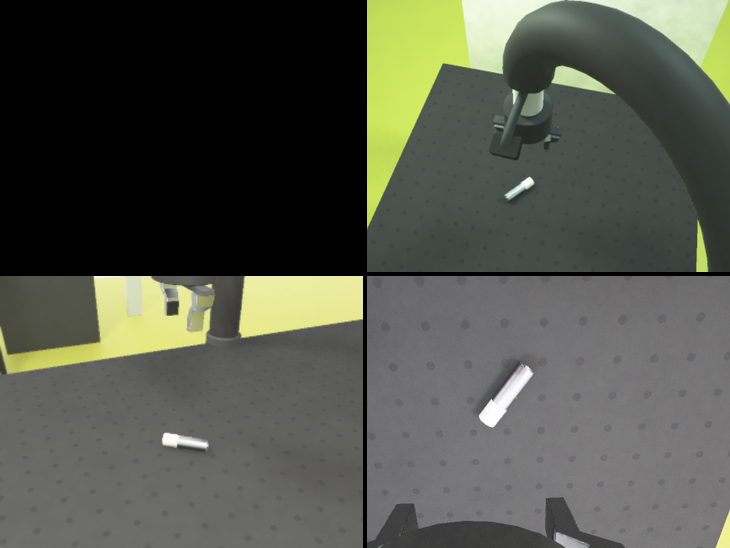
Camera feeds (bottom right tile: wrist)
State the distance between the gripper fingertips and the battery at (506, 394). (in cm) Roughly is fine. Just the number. 17
